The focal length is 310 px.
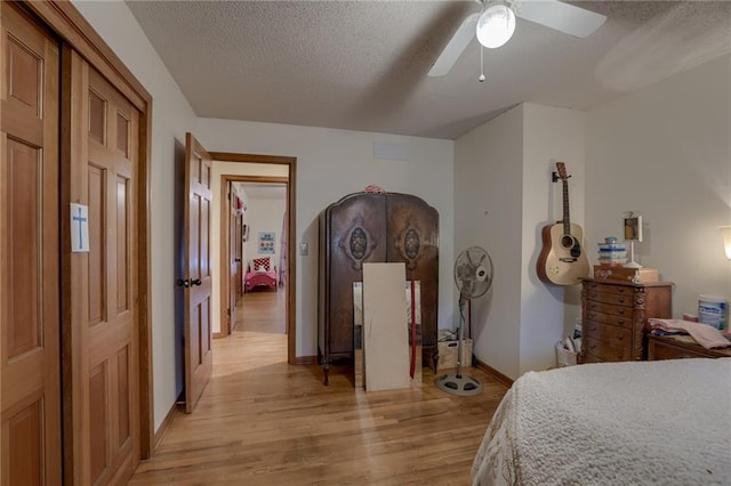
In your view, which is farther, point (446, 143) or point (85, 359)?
point (446, 143)

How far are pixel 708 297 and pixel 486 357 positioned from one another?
5.44 ft

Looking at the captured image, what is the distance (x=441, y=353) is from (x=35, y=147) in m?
3.11

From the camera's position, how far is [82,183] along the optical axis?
1.22 metres

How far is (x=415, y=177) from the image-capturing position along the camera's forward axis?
137 inches

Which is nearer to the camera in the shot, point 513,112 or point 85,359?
point 85,359

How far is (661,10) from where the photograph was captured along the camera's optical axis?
153 centimetres

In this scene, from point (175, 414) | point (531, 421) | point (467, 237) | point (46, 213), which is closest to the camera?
point (531, 421)

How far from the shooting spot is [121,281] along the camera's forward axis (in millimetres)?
1587

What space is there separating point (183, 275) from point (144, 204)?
0.82m

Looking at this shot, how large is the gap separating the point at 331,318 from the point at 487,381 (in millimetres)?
1514

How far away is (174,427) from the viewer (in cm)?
210

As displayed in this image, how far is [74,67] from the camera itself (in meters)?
1.18

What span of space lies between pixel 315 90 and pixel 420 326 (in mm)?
2205

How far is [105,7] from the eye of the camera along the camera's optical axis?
135 cm

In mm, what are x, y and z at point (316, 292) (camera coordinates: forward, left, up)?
(3250, 504, -516)

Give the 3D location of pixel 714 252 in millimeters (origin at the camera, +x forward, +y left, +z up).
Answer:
(1958, -2185, -61)

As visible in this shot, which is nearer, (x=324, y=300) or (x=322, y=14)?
(x=322, y=14)

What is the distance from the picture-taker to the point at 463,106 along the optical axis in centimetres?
267

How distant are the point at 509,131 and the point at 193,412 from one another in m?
3.39

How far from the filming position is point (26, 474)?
1.01 metres

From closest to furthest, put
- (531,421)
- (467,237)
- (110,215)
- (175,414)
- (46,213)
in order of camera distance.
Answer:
1. (531,421)
2. (46,213)
3. (110,215)
4. (175,414)
5. (467,237)

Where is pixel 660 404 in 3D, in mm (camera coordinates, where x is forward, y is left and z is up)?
(889, -839, -459)
